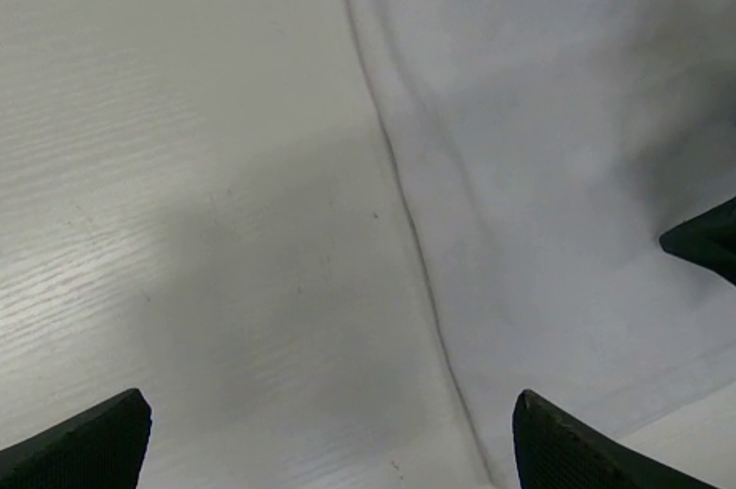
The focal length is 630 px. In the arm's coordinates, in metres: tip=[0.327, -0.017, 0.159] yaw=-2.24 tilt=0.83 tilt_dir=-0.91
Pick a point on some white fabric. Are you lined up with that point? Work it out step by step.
White fabric: pixel (564, 83)
Going straight down, the gripper lands at: (261, 338)
Gap right in the picture: about 0.152 m
Gap up in the picture: about 0.127 m
Picture right, in the arm's axes = (cos(yaw), sin(yaw)) = (cos(-2.24), sin(-2.24)) = (-0.620, -0.784)
Picture up, in the arm's axes = (-sin(yaw), cos(yaw)) = (0.784, -0.620)
Move = gap right * picture right + gap up * picture up = 0.152 * (-0.620, -0.784) + 0.127 * (0.784, -0.620) = (0.005, -0.198) m
New position = tip + move = (0.327, -0.017) + (0.005, -0.198) = (0.332, -0.215) m
Distance to move = sqrt(0.005^2 + (-0.198)^2) = 0.198 m
Lined up (within 0.02 m)? 0.198 >= 0.02, so no
